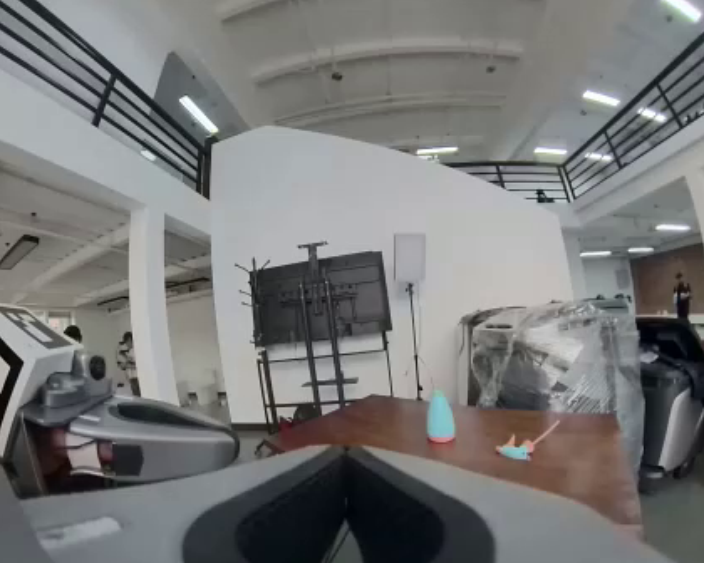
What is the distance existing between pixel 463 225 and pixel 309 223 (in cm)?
145.7

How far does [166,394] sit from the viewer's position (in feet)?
5.318

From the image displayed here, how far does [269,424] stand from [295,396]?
1.234ft

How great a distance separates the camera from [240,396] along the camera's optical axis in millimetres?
2259

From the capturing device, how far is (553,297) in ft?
7.022

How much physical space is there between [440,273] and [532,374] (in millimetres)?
1478

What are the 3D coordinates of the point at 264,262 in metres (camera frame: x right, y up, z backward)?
(-0.853, 0.199, -2.405)

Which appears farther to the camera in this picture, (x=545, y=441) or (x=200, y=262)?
(x=200, y=262)

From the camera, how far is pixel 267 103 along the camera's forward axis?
453.7 cm

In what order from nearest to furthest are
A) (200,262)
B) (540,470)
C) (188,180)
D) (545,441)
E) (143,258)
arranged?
(540,470) < (545,441) < (143,258) < (188,180) < (200,262)

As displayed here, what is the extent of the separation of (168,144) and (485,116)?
18.653 ft

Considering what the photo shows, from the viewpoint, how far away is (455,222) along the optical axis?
2.310m

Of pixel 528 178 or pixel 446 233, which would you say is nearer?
pixel 446 233

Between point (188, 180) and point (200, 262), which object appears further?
point (200, 262)

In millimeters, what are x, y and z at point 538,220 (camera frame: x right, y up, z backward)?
(1924, 681, -2302)

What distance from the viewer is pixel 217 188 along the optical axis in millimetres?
2690

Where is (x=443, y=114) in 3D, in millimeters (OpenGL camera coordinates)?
(1883, 3521, -4777)

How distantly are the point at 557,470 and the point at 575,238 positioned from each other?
17.227ft

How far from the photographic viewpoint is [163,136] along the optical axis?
98.05 inches

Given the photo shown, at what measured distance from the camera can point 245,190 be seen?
8.584 feet

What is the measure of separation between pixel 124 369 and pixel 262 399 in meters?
3.190

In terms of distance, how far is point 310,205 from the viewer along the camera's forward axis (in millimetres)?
2459

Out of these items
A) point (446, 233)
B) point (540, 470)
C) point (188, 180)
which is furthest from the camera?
point (188, 180)
